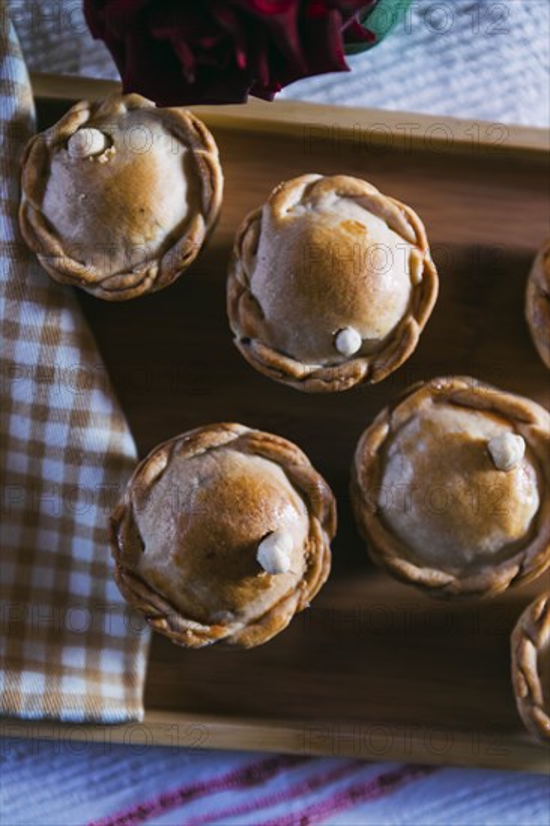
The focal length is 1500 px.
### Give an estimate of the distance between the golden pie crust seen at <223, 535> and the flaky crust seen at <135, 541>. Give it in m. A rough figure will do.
0.03m.

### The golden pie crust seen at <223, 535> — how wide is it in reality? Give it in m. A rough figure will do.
0.07m.

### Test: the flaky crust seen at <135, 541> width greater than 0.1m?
No.

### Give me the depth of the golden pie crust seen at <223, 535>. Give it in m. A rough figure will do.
0.46m.

